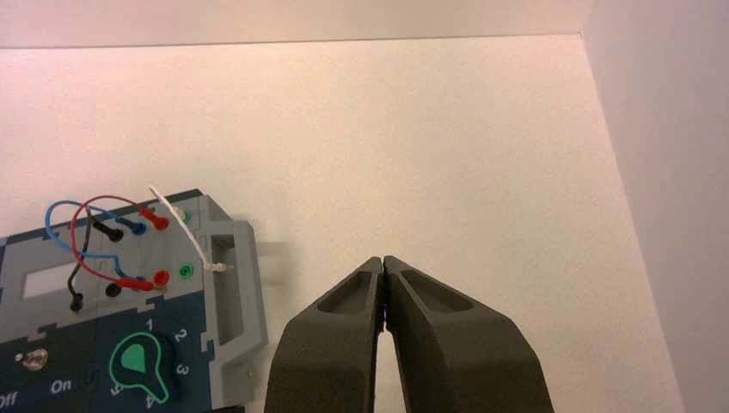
Q1. Where in the image can you see the socket panel?
A1. [51, 249]

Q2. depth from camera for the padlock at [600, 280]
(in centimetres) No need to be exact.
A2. No padlock visible

Q3. distance from point [22, 259] to the pale tabletop at [447, 172]? (in centimetres) No need to be exact.
A3. About 46 centimetres

Q4. distance from the green rotary knob at [140, 365] to point [123, 316]? (in centimetres) No need to be exact.
A4. About 6 centimetres

